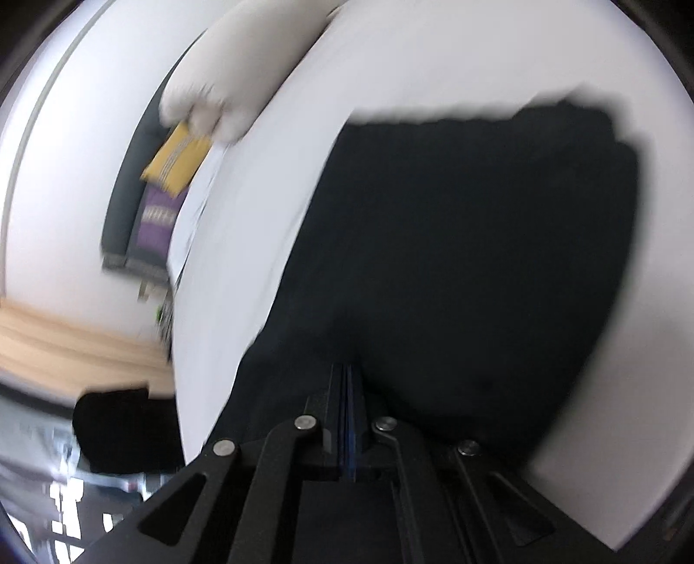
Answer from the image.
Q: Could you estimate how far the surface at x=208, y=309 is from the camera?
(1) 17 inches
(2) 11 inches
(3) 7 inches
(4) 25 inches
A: (1) 17 inches
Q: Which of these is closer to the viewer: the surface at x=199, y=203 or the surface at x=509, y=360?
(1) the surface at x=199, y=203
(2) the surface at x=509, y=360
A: (2) the surface at x=509, y=360
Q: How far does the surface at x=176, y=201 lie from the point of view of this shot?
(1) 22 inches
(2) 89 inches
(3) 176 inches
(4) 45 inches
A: (4) 45 inches
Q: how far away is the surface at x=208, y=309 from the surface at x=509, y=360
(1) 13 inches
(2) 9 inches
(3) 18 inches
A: (3) 18 inches
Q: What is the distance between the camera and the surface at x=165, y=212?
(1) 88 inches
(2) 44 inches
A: (2) 44 inches
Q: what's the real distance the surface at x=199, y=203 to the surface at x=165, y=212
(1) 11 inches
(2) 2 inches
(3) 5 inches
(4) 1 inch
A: (1) 11 inches
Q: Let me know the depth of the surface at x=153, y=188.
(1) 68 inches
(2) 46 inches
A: (2) 46 inches
